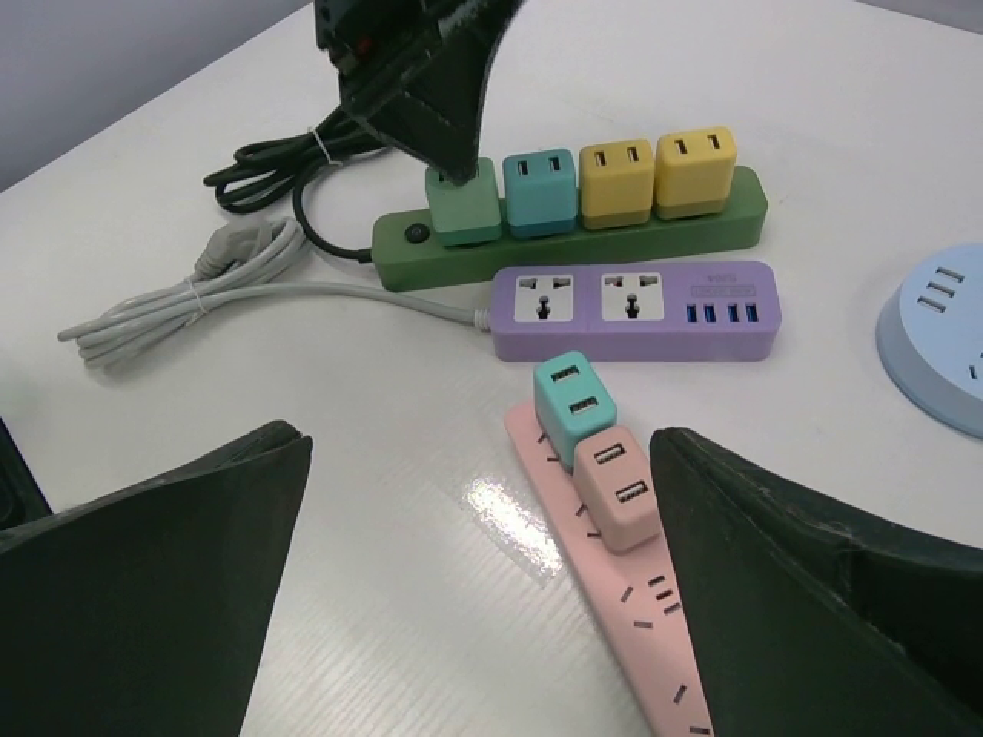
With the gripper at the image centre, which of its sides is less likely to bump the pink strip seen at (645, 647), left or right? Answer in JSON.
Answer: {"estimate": "left"}
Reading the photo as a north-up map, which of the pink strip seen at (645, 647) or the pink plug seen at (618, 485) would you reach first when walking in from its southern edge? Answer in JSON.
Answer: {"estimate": "the pink strip"}
